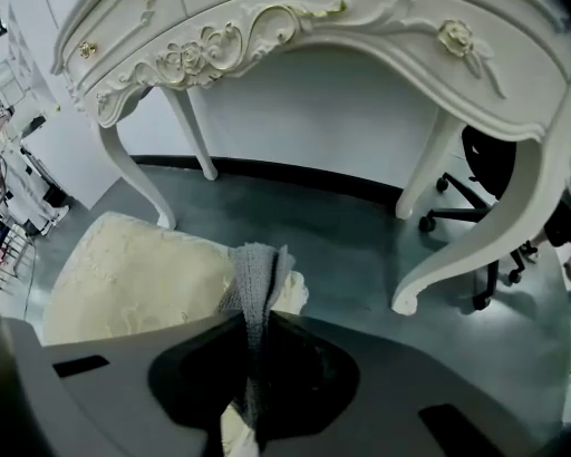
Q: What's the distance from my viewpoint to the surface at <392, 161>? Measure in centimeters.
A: ~55.7 centimeters
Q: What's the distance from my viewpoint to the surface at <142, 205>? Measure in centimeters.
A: ~81.2 centimeters
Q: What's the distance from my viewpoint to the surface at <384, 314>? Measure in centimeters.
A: ~47.6 centimeters
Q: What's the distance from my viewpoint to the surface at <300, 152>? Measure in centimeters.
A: ~65.8 centimeters
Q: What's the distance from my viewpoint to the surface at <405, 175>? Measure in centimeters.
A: ~57.9 centimeters
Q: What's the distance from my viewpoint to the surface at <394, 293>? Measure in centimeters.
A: ~50.8 centimeters
